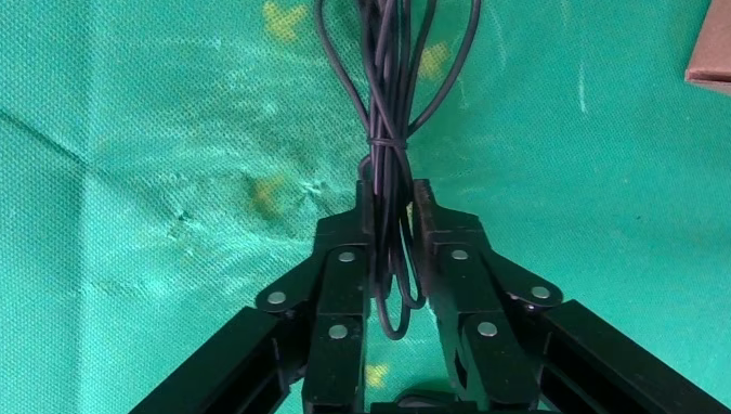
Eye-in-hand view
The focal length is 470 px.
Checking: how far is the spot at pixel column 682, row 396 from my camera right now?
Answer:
I'd estimate 0.076 m.
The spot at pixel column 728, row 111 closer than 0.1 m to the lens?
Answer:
Nope
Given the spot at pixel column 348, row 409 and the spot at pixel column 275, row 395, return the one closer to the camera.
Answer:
The spot at pixel column 348, row 409, by the look of it.
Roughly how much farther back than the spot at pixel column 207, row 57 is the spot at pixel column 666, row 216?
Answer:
That's about 0.087 m.
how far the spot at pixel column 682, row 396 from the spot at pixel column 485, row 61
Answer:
Around 0.136 m.
